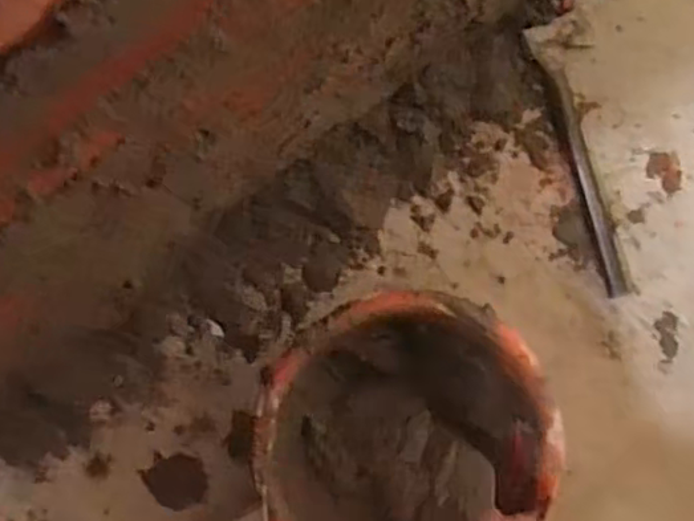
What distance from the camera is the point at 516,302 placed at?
0.777 meters

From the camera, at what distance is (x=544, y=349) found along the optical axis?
78.0 cm

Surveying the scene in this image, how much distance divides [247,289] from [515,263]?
26.4cm

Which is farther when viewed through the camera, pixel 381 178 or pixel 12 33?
pixel 381 178

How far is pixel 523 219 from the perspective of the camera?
0.763 metres

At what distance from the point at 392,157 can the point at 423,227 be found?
7.6 centimetres

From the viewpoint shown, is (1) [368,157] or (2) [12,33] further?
(1) [368,157]

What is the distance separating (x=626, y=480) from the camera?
78.0 cm

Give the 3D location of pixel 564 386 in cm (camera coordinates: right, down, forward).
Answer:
(21.6, 12.5, 78.2)

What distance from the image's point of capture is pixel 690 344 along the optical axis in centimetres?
76.7

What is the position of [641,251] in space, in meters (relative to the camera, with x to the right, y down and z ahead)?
(0.289, -0.009, 0.763)

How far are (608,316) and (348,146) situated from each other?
1.003ft

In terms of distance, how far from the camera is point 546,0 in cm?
72.5

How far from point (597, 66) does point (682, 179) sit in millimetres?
138

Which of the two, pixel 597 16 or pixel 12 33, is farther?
pixel 597 16

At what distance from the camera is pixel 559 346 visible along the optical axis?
2.547 ft

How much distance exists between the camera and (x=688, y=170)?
29.64 inches

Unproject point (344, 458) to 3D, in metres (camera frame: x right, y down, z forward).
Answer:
(-0.002, 0.170, 0.689)

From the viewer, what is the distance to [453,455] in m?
0.656

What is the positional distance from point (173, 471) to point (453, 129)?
43.3 centimetres

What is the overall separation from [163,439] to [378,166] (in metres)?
0.341
